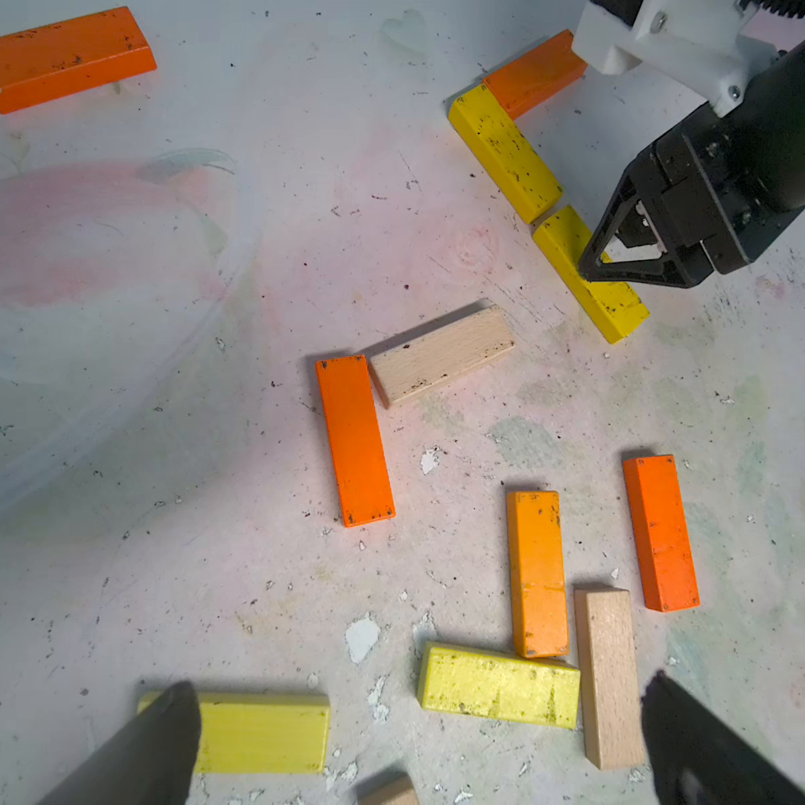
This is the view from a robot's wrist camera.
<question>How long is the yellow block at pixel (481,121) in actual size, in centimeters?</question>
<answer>9.0</answer>
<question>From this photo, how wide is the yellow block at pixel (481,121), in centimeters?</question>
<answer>3.3</answer>
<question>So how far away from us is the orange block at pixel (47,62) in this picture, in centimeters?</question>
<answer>24.7</answer>
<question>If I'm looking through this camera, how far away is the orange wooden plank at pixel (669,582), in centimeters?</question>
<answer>27.6</answer>
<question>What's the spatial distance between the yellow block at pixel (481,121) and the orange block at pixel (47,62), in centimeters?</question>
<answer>24.8</answer>
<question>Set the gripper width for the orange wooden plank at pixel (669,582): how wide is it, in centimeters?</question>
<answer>3.3</answer>
